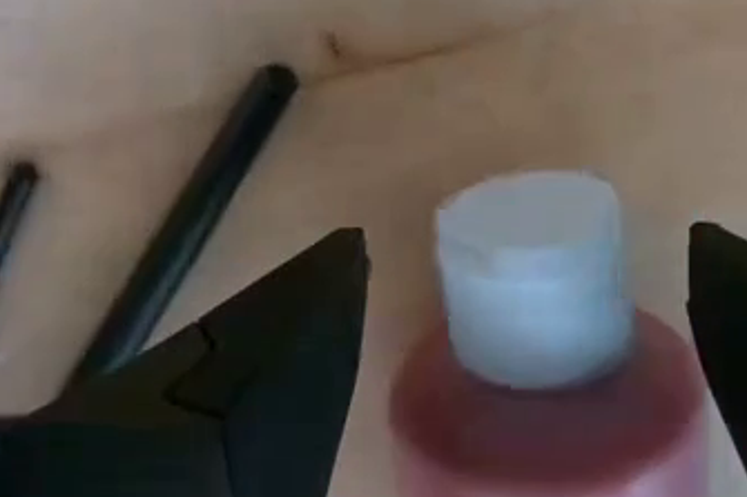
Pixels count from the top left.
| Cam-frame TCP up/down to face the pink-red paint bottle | Down. |
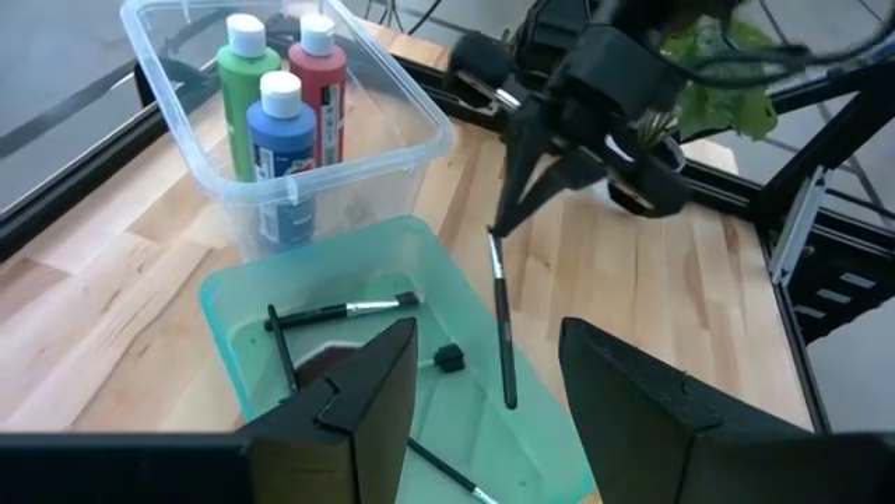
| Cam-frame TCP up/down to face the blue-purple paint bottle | Up. |
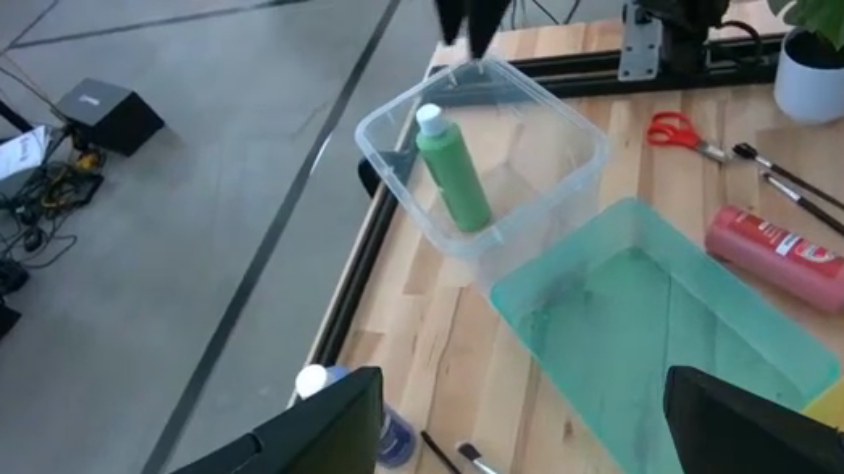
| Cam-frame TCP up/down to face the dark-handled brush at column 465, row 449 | Down. |
